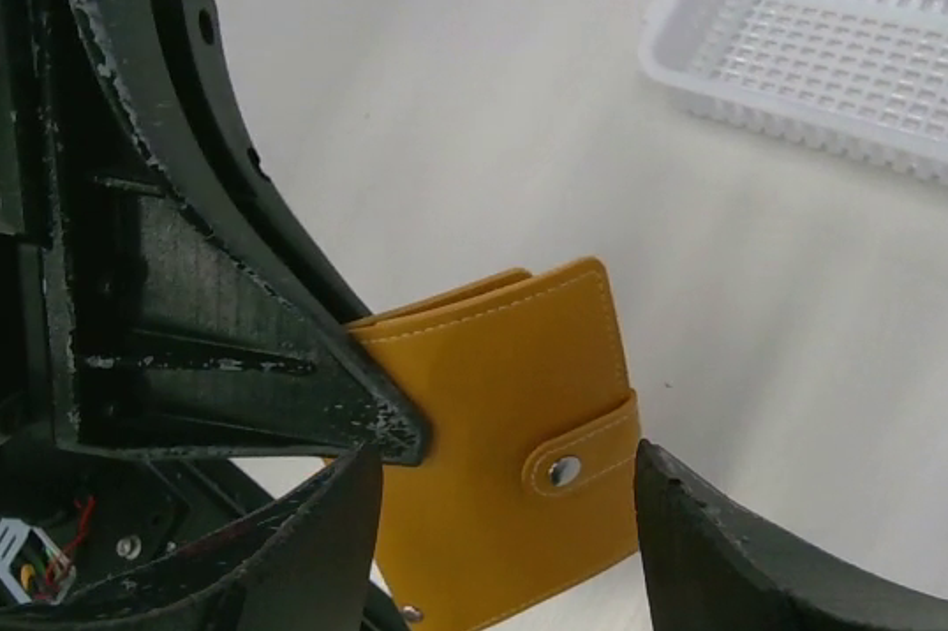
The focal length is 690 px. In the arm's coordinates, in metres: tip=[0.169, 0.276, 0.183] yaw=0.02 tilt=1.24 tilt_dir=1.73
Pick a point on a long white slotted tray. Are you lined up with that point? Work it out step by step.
Long white slotted tray: pixel (918, 55)
Where the gripper would land if it went straight down: (568, 488)
Offset right in the picture ≈ 0.133 m
Offset up in the picture ≈ 0.202 m
Picture right, in the arm's axes = (cos(yaw), sin(yaw)) = (cos(0.02), sin(0.02)) = (1.000, 0.020)
Picture up, in the arm's axes = (-sin(yaw), cos(yaw)) = (-0.020, 1.000)
Move = offset right × picture right + offset up × picture up = 0.133 × (1.000, 0.020) + 0.202 × (-0.020, 1.000) = (0.129, 0.205) m
Target = tip + move = (0.169, 0.276) + (0.129, 0.205) = (0.298, 0.481) m
Distance to move = √(0.129² + 0.205²) = 0.242 m
Lined up (within 0.02 m)? 0.242 ≥ 0.02, so no
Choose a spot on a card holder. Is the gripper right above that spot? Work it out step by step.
Card holder: pixel (515, 510)
Where the gripper would land if it went straight down: (568, 488)
Offset right in the picture ≈ -0.015 m
Offset up in the picture ≈ -0.005 m
Picture right, in the arm's axes = (cos(yaw), sin(yaw)) = (cos(0.02), sin(0.02)) = (1.000, 0.020)
Picture up, in the arm's axes = (-sin(yaw), cos(yaw)) = (-0.020, 1.000)
Move = offset right × picture right + offset up × picture up = -0.015 × (1.000, 0.020) + (-0.005) × (-0.020, 1.000) = (-0.015, -0.005) m
Target = tip + move = (0.169, 0.276) + (-0.015, -0.005) = (0.154, 0.271) m
Distance to move = √((-0.015)² + (-0.005)²) = 0.016 m
Lined up (within 0.02 m)? 0.016 < 0.02, so yes
